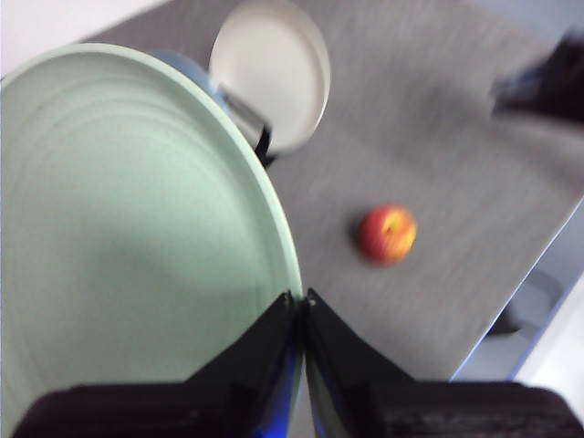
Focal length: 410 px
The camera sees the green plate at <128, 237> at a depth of 7 inches.
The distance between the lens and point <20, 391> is 8 inches.
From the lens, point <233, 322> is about 6 inches away.
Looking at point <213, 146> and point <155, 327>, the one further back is point <155, 327>.
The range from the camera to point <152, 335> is 7 inches.
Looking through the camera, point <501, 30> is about 32 inches away.
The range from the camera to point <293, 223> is 23 inches.
